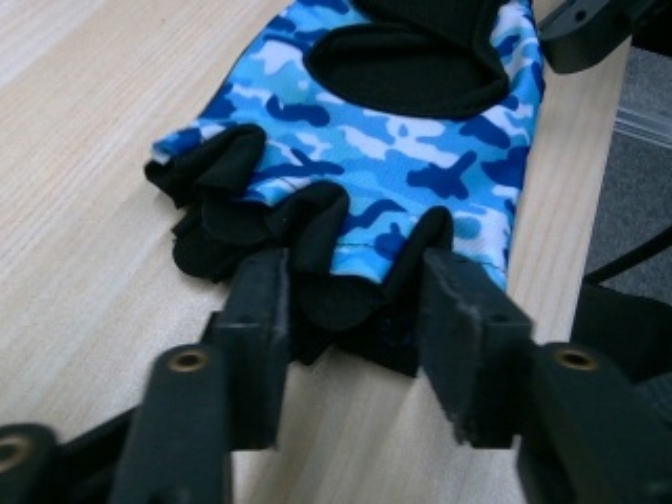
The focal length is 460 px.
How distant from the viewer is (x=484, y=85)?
147 mm

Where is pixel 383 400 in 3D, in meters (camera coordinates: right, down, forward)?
(0.011, 0.036, 0.110)

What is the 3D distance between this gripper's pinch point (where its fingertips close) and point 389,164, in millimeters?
36

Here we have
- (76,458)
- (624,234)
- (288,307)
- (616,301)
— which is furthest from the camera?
(624,234)

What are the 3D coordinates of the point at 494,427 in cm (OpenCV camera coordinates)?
(2.5, 2.8, 7.2)

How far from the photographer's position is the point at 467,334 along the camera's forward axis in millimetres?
72

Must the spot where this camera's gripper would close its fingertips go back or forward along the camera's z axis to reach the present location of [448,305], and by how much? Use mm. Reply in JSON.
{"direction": "back", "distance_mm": 35}

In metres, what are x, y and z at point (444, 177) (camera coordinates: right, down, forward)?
(0.030, -0.021, 0.128)

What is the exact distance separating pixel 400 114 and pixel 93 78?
10.6 cm

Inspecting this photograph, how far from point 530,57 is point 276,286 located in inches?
4.41

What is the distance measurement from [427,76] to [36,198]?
12.6 cm

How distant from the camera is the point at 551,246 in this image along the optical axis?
0.136m

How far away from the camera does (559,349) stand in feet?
0.224

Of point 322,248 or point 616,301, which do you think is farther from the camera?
point 616,301

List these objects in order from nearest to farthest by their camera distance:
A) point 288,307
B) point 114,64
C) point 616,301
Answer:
point 288,307, point 114,64, point 616,301

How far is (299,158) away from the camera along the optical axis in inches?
5.03

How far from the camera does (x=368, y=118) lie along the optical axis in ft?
0.439

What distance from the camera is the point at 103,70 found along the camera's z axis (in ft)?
0.512

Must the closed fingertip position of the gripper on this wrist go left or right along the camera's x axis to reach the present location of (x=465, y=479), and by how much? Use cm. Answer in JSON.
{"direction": "right", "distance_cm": 2.4}

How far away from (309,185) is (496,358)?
2.19 inches

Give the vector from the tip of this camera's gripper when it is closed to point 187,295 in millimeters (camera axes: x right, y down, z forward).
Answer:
(-44, 4, 5)

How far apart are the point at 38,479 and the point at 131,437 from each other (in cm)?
1.1

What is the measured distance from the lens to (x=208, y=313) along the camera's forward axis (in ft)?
0.380

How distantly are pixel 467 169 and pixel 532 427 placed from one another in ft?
0.261

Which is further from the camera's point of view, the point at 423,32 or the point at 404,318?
the point at 423,32

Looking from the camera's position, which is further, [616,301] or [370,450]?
[616,301]

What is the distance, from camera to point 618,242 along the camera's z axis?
98.1cm
